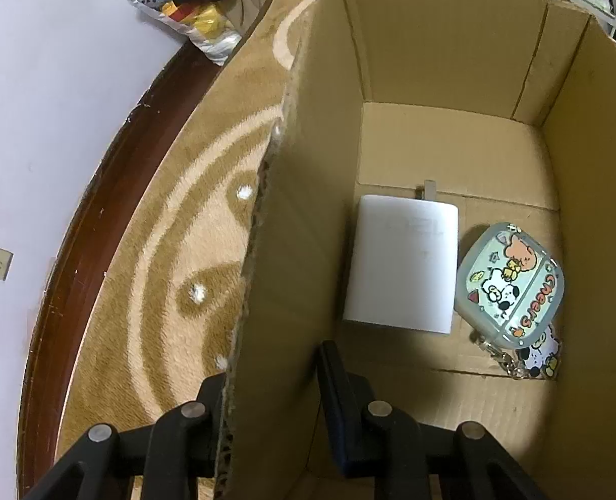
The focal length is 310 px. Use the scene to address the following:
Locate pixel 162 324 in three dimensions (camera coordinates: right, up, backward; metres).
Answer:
(-0.101, -0.052, -0.197)

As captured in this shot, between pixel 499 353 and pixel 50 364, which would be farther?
pixel 50 364

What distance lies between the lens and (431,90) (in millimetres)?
173

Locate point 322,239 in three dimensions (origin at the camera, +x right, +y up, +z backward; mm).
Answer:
(5, 4, -114)

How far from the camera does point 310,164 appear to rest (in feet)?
0.308

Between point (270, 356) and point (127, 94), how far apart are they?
1.080 meters

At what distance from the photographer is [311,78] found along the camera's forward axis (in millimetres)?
88

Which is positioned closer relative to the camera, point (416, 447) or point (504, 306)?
point (416, 447)

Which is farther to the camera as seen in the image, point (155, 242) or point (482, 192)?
point (155, 242)

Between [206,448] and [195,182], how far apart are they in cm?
20.7

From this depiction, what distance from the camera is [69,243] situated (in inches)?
30.24

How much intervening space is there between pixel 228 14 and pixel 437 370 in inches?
41.11

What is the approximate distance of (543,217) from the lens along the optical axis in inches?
5.90

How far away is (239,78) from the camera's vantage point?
267 millimetres

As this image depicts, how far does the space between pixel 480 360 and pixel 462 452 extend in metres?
0.094

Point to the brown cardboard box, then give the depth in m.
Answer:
[464,67], 0.146 m

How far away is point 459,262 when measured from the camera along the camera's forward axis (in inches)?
6.07

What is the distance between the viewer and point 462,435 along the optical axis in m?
0.064
